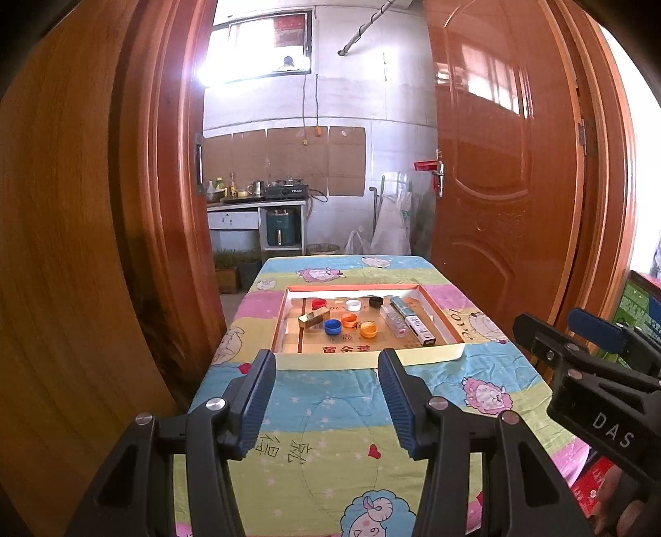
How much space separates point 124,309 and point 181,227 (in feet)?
0.485

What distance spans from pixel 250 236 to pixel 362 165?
1192 millimetres

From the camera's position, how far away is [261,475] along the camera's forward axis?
201 millimetres

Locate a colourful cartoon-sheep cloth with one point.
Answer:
(322, 433)

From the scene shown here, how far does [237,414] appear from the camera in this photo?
0.241 feet

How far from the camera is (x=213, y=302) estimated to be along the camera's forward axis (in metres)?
0.406

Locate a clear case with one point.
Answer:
(396,324)

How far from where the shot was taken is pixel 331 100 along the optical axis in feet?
6.059

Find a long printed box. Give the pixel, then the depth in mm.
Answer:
[417, 326], 432 mm

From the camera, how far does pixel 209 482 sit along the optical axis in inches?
1.75

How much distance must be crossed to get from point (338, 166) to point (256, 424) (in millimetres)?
2333

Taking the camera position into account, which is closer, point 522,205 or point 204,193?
point 204,193

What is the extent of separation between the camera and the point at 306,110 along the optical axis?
6.167 ft

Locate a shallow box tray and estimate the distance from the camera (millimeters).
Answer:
(444, 324), 425 millimeters

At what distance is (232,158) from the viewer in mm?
2032

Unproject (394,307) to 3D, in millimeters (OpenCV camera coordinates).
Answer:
(138, 40, 515)

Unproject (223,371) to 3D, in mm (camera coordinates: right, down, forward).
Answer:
(-156, 123, 341)

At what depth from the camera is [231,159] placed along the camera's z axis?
6.684ft

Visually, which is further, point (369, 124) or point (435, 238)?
point (369, 124)

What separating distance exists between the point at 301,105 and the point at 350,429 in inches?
96.27

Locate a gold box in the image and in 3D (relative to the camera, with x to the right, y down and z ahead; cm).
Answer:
[312, 320], at (-2.8, 5.6, 44.9)

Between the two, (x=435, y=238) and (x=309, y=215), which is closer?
(x=435, y=238)
